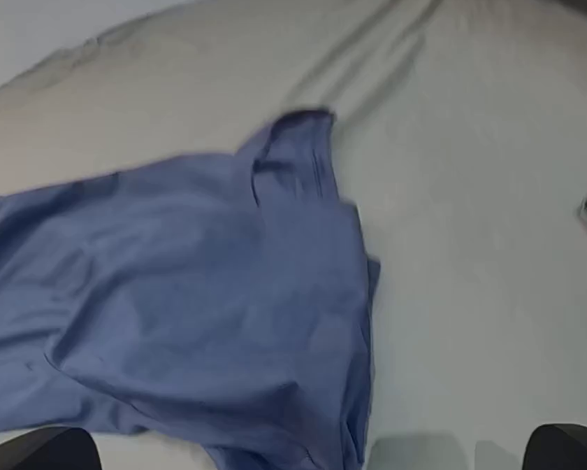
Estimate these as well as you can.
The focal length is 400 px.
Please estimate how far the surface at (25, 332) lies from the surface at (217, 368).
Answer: roughly 20.1 centimetres
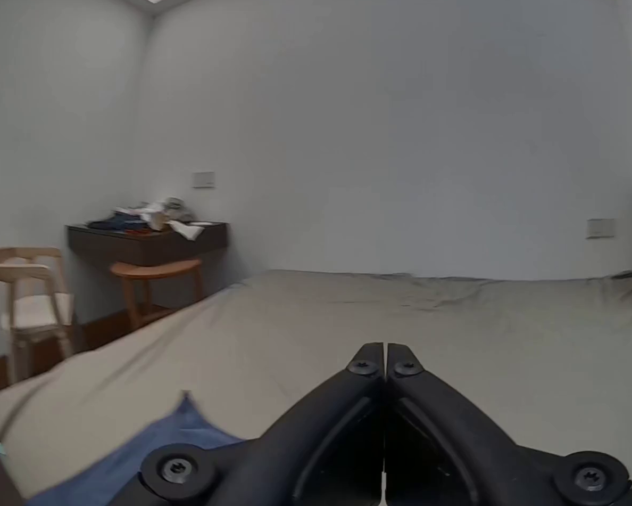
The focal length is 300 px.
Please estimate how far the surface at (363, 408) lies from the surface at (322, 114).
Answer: roughly 152.3 centimetres
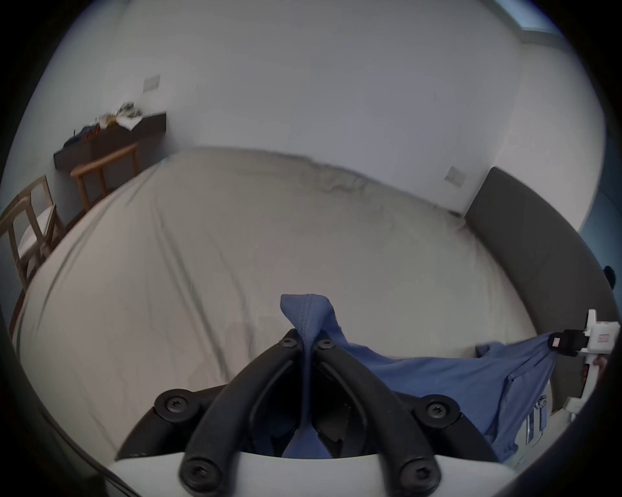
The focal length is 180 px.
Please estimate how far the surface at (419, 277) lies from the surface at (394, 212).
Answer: roughly 40.0 centimetres
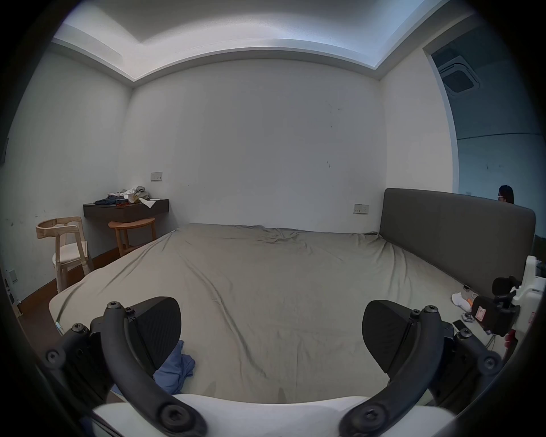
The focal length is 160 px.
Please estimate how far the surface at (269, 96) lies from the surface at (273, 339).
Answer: roughly 178.7 centimetres
